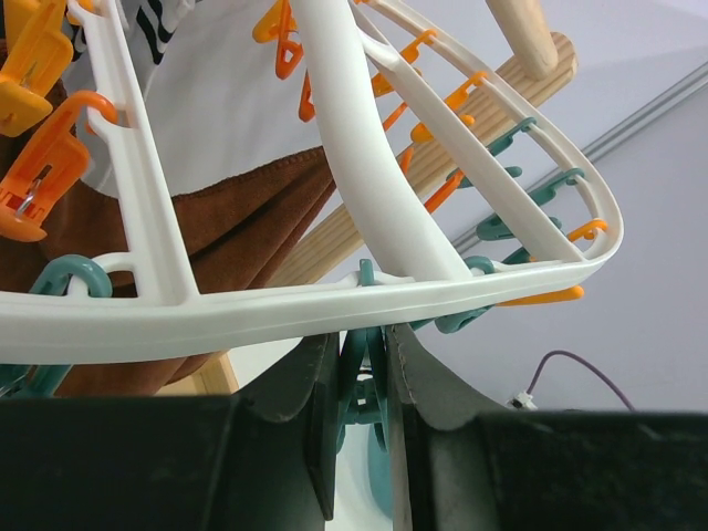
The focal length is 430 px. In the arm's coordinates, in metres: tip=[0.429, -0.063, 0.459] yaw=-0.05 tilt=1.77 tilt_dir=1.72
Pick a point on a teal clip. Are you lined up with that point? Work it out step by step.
Teal clip: at (362, 393)
Where the gripper would land if lowered vertically: (362, 321)
Error right in the image ~ 0.000 m
Error up in the image ~ -0.032 m
Image right, in the arm's axes = (cos(yaw), sin(yaw)) = (cos(-0.05), sin(-0.05)) = (0.999, -0.050)
Image up, in the arm's axes = (-sin(yaw), cos(yaw)) = (0.050, 0.999)
Move = error right * image right + error up * image up = 0.000 * (0.999, -0.050) + (-0.032) * (0.050, 0.999) = (-0.002, -0.032) m
New position = tip + move = (0.429, -0.063) + (-0.002, -0.032) = (0.427, -0.095) m
Length of the move = sqrt((-0.002)**2 + (-0.032)**2) = 0.032 m
Lined up (within 0.02 m)? 0.032 >= 0.02, so no
